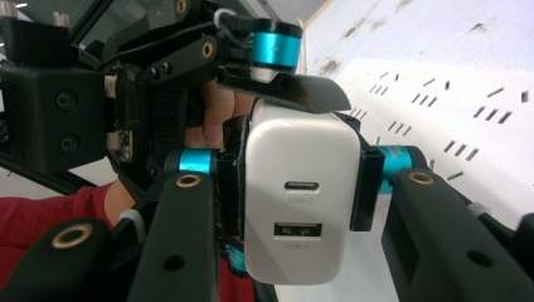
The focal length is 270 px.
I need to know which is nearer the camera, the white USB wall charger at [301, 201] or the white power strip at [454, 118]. The white USB wall charger
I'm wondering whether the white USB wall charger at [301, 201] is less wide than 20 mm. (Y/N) N
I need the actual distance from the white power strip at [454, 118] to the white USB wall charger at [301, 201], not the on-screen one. Approximately 128 mm
